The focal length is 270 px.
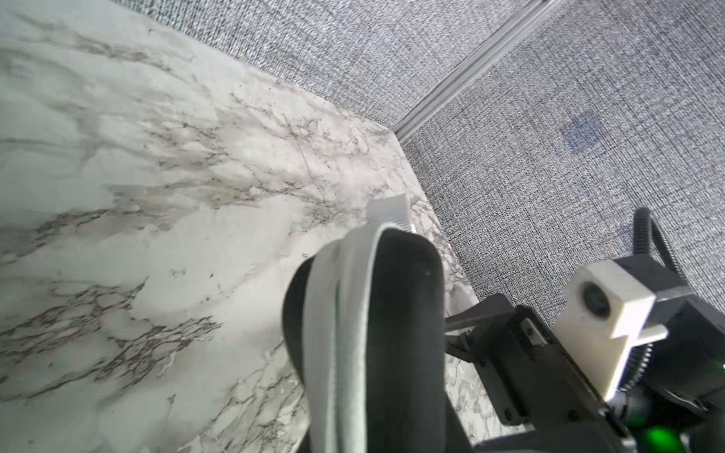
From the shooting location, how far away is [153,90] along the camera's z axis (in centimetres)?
27.2

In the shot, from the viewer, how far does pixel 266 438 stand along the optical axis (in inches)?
8.02

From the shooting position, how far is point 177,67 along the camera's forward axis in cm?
30.5

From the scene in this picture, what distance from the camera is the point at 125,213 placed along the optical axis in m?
0.21

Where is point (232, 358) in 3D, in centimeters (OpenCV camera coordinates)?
(-9.7, 9.3, 21.3)

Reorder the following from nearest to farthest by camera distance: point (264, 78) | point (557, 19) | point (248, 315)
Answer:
point (248, 315) < point (264, 78) < point (557, 19)

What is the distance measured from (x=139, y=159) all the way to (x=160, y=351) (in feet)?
0.47

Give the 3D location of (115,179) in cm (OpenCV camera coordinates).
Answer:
(-18.2, -3.3, 21.4)

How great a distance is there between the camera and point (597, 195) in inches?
22.22

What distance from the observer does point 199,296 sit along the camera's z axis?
0.715 feet

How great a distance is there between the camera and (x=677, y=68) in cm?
48.4

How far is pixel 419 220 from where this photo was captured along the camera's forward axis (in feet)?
1.97

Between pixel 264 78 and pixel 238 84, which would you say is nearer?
pixel 238 84

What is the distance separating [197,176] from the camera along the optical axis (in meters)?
0.26

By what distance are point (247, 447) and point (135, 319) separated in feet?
0.36

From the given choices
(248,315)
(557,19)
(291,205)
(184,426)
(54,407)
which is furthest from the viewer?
(557,19)

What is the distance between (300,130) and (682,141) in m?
0.71

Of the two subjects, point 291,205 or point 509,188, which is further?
point 509,188

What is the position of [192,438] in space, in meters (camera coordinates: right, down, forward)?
(-0.106, 0.124, 0.178)

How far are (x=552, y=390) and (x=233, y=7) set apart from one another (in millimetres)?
502

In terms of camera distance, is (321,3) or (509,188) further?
(509,188)

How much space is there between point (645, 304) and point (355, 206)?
35.1 cm
